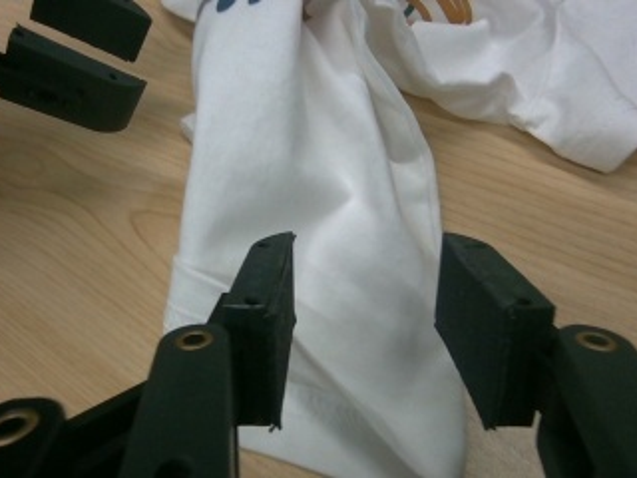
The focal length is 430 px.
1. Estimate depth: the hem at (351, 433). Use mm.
About 119 millimeters.
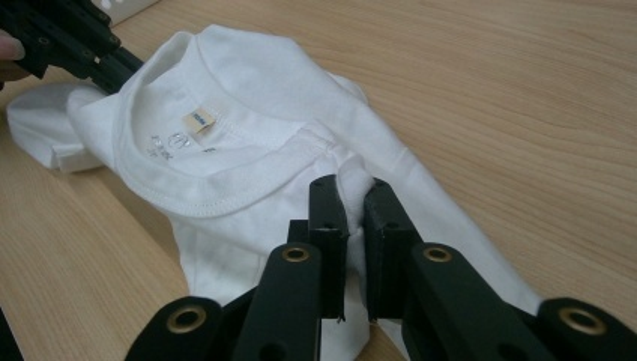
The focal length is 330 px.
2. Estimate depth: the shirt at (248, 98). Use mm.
About 175 millimeters.
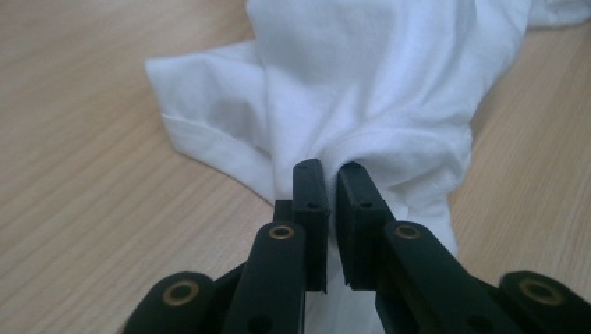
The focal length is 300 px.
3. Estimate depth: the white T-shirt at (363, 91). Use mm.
About 120 millimeters.
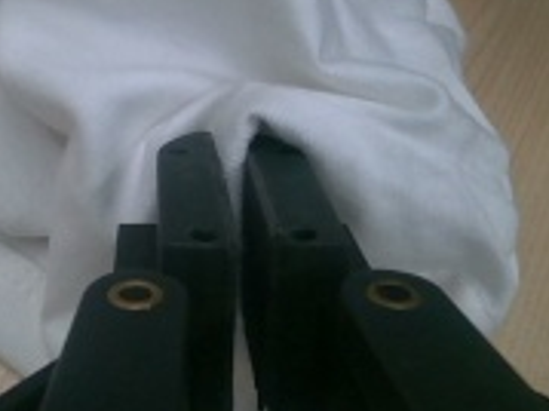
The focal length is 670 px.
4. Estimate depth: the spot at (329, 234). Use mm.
About 80 millimeters.
